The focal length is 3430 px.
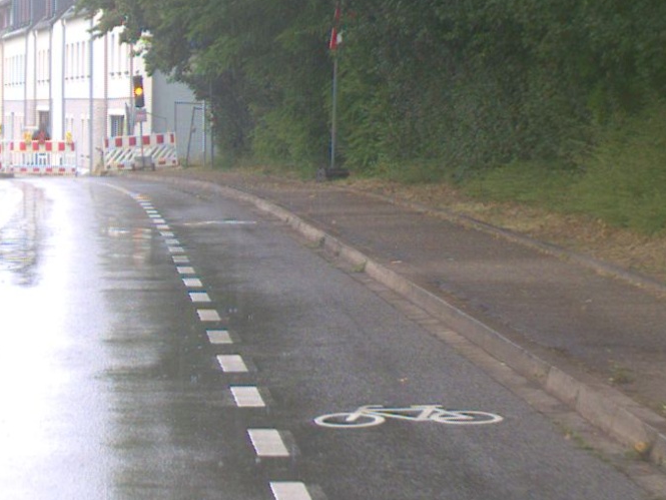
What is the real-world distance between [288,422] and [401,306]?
25.8ft

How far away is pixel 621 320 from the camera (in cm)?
2019

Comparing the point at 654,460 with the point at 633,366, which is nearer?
the point at 654,460

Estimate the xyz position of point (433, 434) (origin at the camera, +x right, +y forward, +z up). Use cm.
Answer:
(42, 1468, -78)

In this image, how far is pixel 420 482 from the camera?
12756 mm

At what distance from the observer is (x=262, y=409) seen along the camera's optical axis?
15.6 m

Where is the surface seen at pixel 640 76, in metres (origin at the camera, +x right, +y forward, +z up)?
(2.91, 32.75, 1.64)

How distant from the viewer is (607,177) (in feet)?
113

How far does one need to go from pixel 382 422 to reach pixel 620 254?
12.2m

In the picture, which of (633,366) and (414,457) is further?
(633,366)

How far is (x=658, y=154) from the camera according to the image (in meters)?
31.5

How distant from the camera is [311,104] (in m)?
72.4

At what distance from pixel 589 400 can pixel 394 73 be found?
40.4 meters

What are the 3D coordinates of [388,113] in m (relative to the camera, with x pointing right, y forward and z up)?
(0.91, 56.57, 2.23)

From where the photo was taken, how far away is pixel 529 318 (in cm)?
2032

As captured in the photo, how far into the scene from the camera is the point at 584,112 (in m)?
35.8

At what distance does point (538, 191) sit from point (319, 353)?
17689 mm

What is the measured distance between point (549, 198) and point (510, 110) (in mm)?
4450

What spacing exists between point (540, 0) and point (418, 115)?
17.3 m

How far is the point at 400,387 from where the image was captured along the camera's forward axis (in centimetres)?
1655
